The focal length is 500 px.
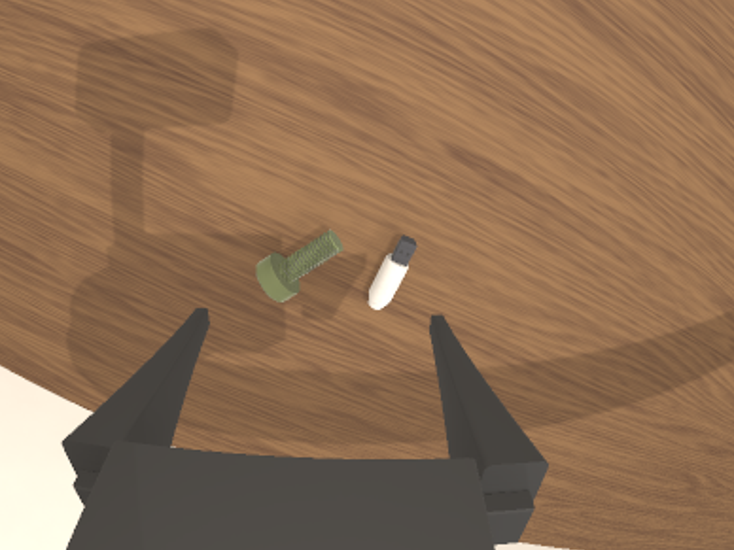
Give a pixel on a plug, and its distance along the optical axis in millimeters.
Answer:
(392, 273), 238 millimeters

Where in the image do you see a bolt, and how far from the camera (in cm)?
(299,263), 23.1 cm

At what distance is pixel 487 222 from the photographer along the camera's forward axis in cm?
24.0

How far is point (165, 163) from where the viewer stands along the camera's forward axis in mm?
220

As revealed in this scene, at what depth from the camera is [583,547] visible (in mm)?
411

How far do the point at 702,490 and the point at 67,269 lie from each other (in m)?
0.559

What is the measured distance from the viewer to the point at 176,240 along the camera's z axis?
0.790 feet

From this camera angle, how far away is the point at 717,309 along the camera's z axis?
27.3 centimetres

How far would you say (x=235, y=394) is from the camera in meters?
0.292

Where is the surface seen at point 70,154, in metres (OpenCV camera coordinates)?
(-0.148, -0.060, 0.215)

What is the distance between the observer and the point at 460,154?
223 millimetres

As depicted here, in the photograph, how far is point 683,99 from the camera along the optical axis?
20.8cm

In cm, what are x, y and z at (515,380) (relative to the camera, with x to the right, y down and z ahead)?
(9.1, 6.5, 29.2)

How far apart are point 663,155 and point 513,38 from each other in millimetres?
102
